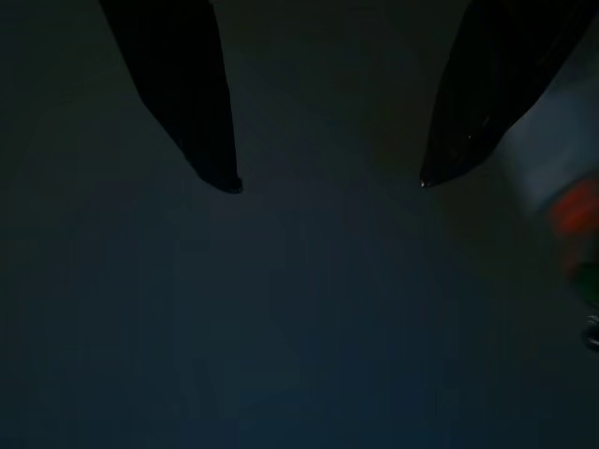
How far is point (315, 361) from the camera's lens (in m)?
0.246

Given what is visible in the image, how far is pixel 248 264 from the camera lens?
245 millimetres

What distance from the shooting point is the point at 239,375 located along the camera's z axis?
0.218 meters

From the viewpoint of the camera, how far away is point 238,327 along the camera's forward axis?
0.747 ft

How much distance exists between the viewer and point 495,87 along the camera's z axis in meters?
0.076

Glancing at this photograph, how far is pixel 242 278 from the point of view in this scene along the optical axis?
9.45 inches
